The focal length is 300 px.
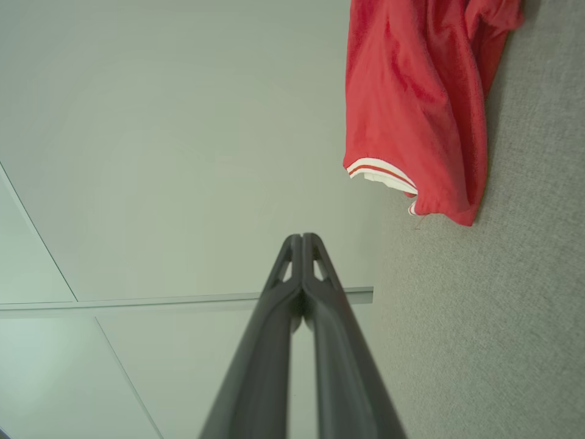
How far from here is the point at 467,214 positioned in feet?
0.627

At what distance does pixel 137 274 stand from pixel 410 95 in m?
0.837

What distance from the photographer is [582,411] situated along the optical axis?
0.410ft

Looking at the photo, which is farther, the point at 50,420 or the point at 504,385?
the point at 50,420

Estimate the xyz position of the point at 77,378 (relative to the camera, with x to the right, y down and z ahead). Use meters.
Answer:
(-0.727, 0.536, 0.988)

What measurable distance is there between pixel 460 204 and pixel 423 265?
9.0 cm

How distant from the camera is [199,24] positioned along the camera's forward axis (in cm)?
55.6

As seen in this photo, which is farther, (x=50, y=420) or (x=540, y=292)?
(x=50, y=420)

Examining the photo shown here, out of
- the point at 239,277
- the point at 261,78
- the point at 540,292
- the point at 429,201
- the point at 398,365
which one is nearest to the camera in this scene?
the point at 540,292

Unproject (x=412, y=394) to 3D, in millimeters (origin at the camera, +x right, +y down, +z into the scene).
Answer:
(125, 182, 309)

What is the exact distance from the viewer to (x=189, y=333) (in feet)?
3.006

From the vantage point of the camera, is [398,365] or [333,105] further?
[333,105]

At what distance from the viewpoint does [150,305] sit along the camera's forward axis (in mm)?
859

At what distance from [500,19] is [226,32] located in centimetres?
54.2

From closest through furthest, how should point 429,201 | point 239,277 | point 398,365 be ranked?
point 429,201 → point 398,365 → point 239,277

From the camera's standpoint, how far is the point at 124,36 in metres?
0.555

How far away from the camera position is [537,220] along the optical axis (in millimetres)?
141

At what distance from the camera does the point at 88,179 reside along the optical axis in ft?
2.245

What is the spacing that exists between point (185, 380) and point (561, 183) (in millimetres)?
1158

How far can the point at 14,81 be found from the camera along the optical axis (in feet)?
1.894

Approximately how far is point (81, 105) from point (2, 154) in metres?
0.233

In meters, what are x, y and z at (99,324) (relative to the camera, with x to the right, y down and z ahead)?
(-0.576, 0.312, 0.883)

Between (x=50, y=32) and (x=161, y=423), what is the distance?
127.4 centimetres
